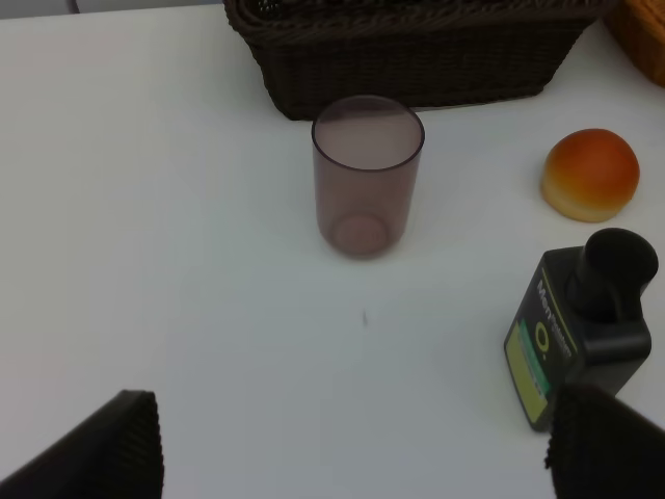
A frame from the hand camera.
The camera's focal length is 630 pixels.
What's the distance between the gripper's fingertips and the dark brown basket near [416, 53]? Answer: 39.4 centimeters.
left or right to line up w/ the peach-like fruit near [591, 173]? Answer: Right.
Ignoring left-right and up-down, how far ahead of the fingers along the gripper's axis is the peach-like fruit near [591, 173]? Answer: 31.3 centimeters.
